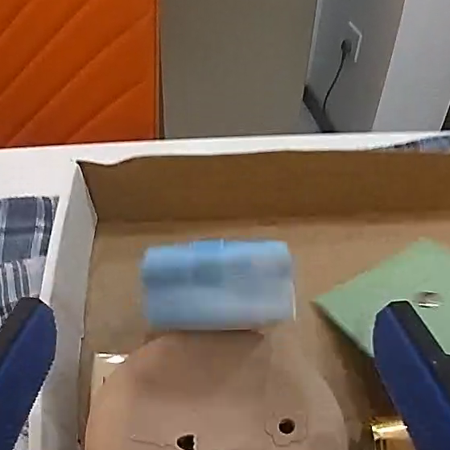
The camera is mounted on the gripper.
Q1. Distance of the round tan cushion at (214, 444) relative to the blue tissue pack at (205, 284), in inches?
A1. around 1.9 inches

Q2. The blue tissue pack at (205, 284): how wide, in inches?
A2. around 1.0 inches

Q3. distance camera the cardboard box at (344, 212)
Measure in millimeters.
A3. around 250 millimeters

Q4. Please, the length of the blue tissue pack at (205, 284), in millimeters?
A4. around 44 millimeters

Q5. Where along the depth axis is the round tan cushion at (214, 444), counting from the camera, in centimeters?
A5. around 13.1 centimeters

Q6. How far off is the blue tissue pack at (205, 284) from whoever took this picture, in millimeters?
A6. around 139 millimeters

